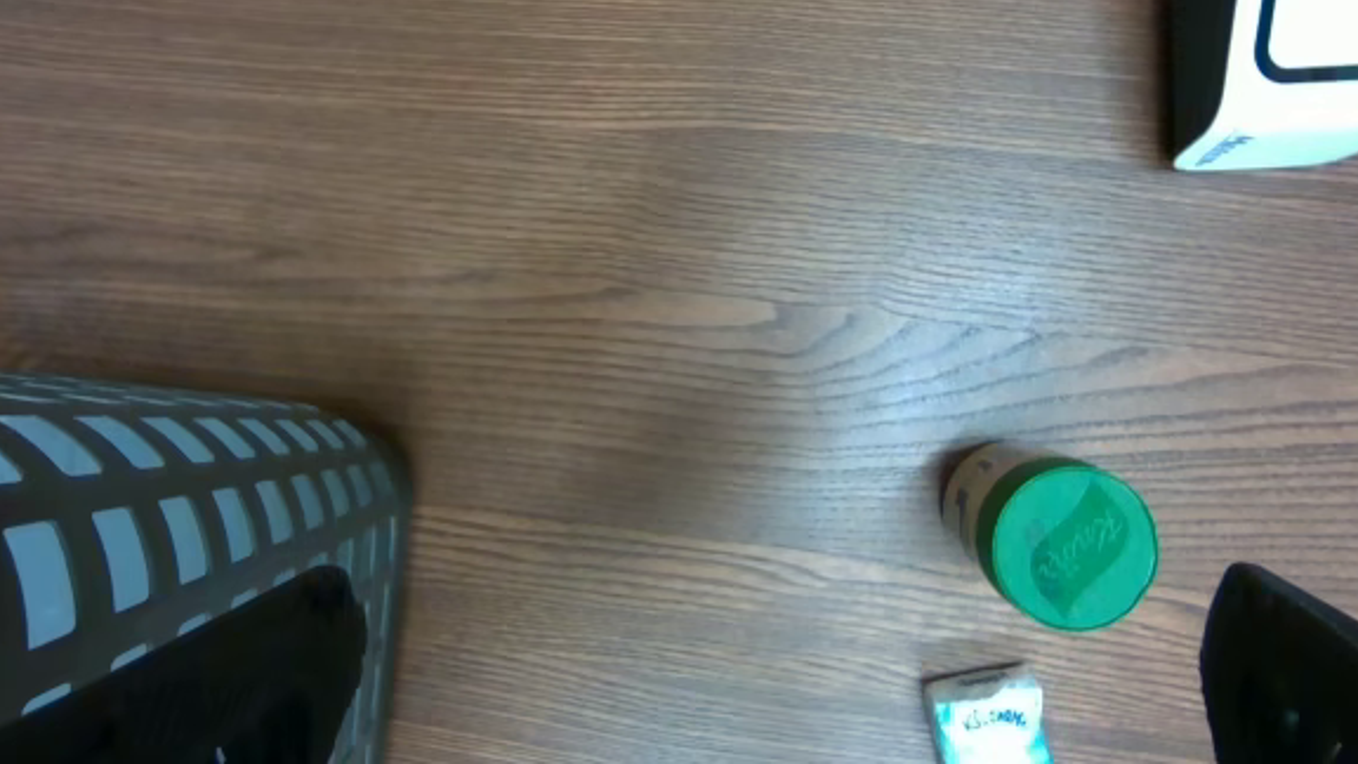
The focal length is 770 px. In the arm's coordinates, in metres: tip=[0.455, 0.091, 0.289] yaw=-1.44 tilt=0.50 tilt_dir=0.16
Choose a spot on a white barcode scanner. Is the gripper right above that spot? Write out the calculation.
White barcode scanner: pixel (1312, 5)
Spot straight below the gripper: (742, 434)
Error right in the image ≈ 0.233 m
Error up in the image ≈ 0.182 m
Image right, in the arm's axes = (cos(yaw), sin(yaw)) = (cos(-1.44), sin(-1.44)) = (0.130, -0.991)
Image up, in the arm's axes = (-sin(yaw), cos(yaw)) = (0.991, 0.130)
Move = error right × image right + error up × image up = 0.233 × (0.130, -0.991) + 0.182 × (0.991, 0.130) = (0.211, -0.207) m
Target = tip + move = (0.455, 0.091) + (0.211, -0.207) = (0.666, -0.116) m
Distance to move = √(0.211² + (-0.207)²) = 0.296 m
Lined up (within 0.02 m)? 0.296 ≥ 0.02, so no
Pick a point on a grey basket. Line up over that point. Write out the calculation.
Grey basket: pixel (170, 496)
Spot straight below the gripper: (742, 434)
Error right in the image ≈ -0.150 m
Error up in the image ≈ -0.004 m
Image right, in the arm's axes = (cos(yaw), sin(yaw)) = (cos(-1.44), sin(-1.44)) = (0.130, -0.991)
Image up, in the arm's axes = (-sin(yaw), cos(yaw)) = (0.991, 0.130)
Move = error right × image right + error up × image up = -0.150 × (0.130, -0.991) + (-0.004) × (0.991, 0.130) = (-0.023, 0.148) m
Target = tip + move = (0.455, 0.091) + (-0.023, 0.148) = (0.432, 0.239) m
Distance to move = √((-0.023)² + 0.148²) = 0.150 m
Lined up before moving (within 0.02 m)? 0.150 ≥ 0.02, so no
